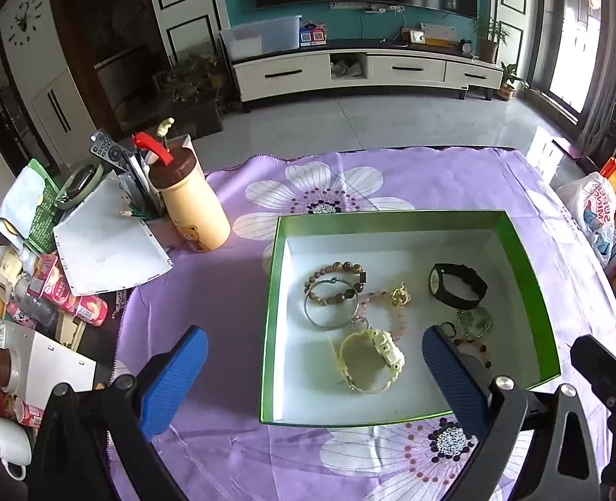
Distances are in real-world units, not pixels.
how far away is the point at 317,87 from the point at 331,392
Round it.
=> About 174 cm.
The point at 242,54: how much farther than the point at 405,468? Round it.
=> About 108 cm.
Depth reading at the point at 317,87? Round it.
=> About 148 cm.
the point at 520,351 further than 10 cm from cam
Write 1 for yes and 0 for no.
=> 1
Is the point at 331,392 more distant from the camera than 30 cm? Write 1 for yes and 0 for no.
=> 0
Find the distance between the point at 378,426 and the camera. Round it.
=> About 21 cm.
Distance of the point at 155,221 from the lens? Round it.
=> About 32 cm.
